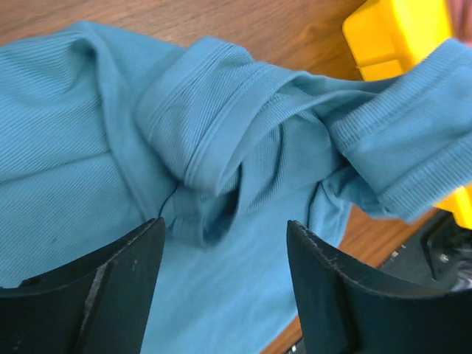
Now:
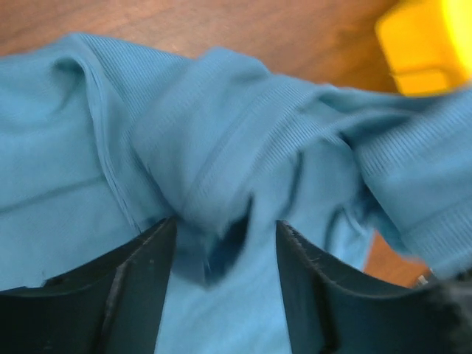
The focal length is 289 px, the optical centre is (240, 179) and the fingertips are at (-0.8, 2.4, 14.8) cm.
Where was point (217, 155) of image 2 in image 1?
[212, 129]
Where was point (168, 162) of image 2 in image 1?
[168, 135]
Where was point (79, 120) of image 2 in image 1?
[89, 98]
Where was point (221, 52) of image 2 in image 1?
[211, 41]
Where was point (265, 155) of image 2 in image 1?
[253, 129]
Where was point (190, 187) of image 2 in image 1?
[189, 158]
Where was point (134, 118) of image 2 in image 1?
[137, 97]
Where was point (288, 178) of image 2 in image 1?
[272, 153]
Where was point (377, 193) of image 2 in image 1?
[354, 160]
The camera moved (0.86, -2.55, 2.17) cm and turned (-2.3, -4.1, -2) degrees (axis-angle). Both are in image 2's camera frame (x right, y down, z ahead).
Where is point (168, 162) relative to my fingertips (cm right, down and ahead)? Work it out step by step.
Match in image 1: (168, 135)
Lens distortion: small
With the camera's turn undone = (168, 135) rotated by (2.3, 4.1, 2) degrees = (191, 122)
Disparity in y = 122 − 162 = -40 px
Pixels from centre = 122 − 179 = -57 px
Depth = (focal length × move down − pixels from centre × move ahead) ÷ disparity = (289 × (-2.55) − (-57) × 2.17) ÷ (-40) = (-736.95 − (-123.69)) ÷ (-40) = -613.26 ÷ (-40) = 15.3 cm
Right of the camera = (x − centre x) × depth ÷ focal length = (168 − 240) × 15.3 ÷ 289 = -3.8 cm
Down from the camera = (y − centre y) × depth ÷ focal length = (162 − 179) × 15.3 ÷ 289 = -0.9 cm
From the fingertips = (right, down, depth) − fingertips = (-3.8, -0.9, 15.3) − (-0.8, 2.4, 14.8) = (-3.0, -3.3, 0.5) cm
Is that point where the fingertips would close? no
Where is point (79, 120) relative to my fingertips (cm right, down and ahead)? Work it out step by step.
Match in image 1: (89, 98)
Lens distortion: small
With the camera's turn undone = (89, 98) rotated by (2.3, 4.1, 2) degrees = (116, 84)
Disparity in x = 116 − 79 = 37 px
Pixels from centre = 116 − 240 = -124 px
Depth = (focal length × move right − pixels from centre × move ahead) ÷ disparity = (289 × 0.86 − (-124) × 2.17) ÷ 37 = (248.54 − (-269.08)) ÷ 37 = 517.62 ÷ 37 = 14.0 cm
Right of the camera = (x − centre x) × depth ÷ focal length = (79 − 240) × 14.0 ÷ 289 = -7.8 cm
Down from the camera = (y − centre y) × depth ÷ focal length = (120 − 179) × 14.0 ÷ 289 = -2.9 cm
From the fingertips = (right, down, depth) − fingertips = (-7.8, -2.9, 14.0) − (-0.8, 2.4, 14.8) = (-7.0, -5.3, -0.8) cm
Is that point where the fingertips would close? no
